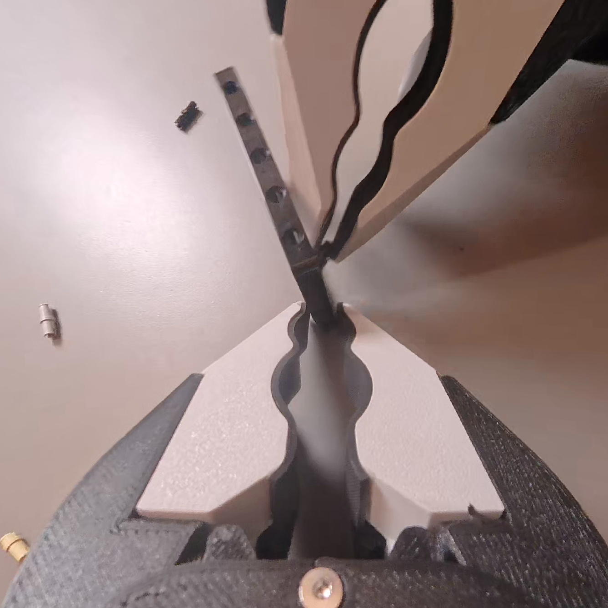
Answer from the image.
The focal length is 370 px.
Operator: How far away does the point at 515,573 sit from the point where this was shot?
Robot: That's 5.0 cm.
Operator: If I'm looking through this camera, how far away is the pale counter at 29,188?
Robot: The depth is 21.6 cm.
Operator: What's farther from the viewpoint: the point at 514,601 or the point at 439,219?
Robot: Looks like the point at 439,219.
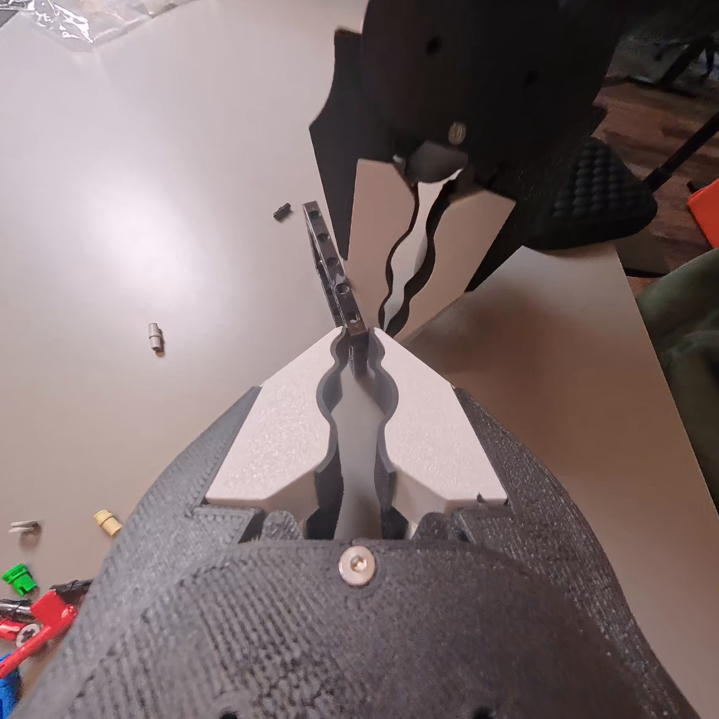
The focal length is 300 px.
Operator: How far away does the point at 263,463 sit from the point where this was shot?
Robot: That's 7.2 cm.
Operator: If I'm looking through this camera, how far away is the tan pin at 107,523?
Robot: The depth is 13.4 cm.
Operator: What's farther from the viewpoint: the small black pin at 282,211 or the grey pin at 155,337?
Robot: Looks like the small black pin.
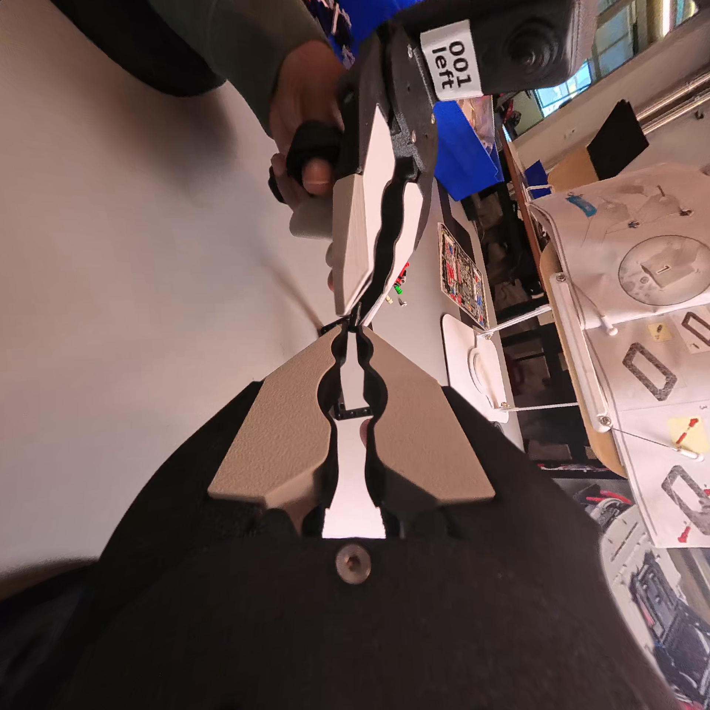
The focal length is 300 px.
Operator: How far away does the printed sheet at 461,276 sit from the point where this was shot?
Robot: That's 59.3 cm.
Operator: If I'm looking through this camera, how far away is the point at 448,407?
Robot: The depth is 8.7 cm.
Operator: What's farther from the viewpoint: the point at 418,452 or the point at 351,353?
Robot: Looks like the point at 351,353.
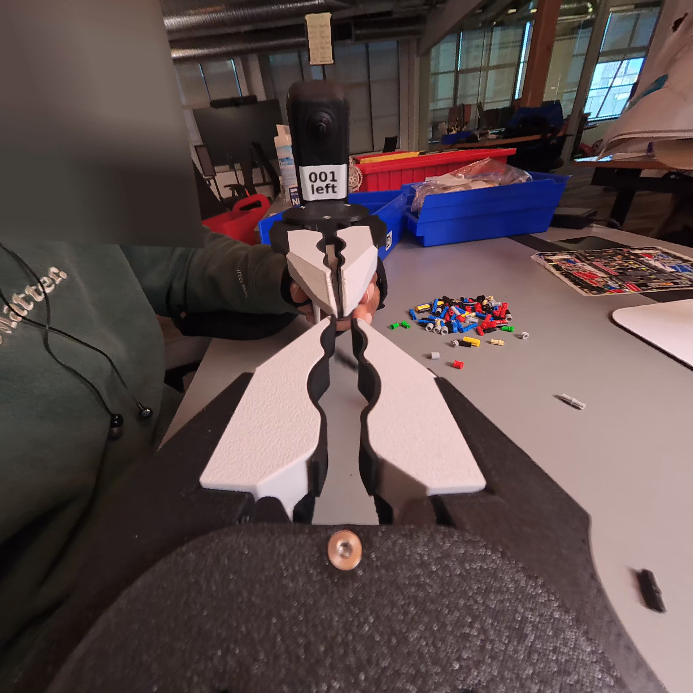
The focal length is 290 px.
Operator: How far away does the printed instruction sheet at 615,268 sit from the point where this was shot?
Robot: That's 43.8 cm.
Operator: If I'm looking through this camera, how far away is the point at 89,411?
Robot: The depth is 23.4 cm.
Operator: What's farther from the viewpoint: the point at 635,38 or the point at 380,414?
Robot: Looks like the point at 635,38.
